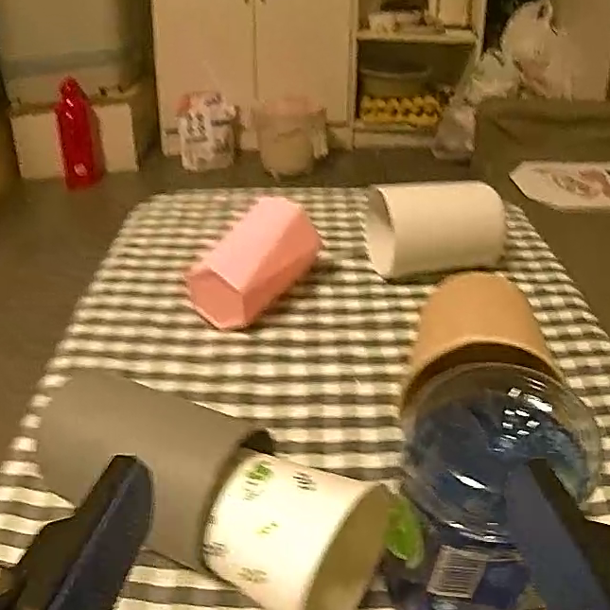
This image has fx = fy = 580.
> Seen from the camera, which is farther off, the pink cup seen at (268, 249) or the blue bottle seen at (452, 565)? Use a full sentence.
Between the pink cup seen at (268, 249) and the blue bottle seen at (452, 565), the one lying at greater depth is the pink cup.
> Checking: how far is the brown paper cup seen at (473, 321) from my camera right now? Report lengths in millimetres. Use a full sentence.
The distance from the camera to the brown paper cup seen at (473, 321) is 278 millimetres.
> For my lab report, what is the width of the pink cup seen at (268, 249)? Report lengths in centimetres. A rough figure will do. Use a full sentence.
The pink cup seen at (268, 249) is approximately 6 centimetres in width.
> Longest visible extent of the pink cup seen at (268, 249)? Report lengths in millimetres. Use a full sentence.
Judging from the image, the pink cup seen at (268, 249) is about 106 millimetres long.
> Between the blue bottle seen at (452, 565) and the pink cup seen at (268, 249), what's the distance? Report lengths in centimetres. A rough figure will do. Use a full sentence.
From the blue bottle seen at (452, 565) to the pink cup seen at (268, 249) it is 26 centimetres.
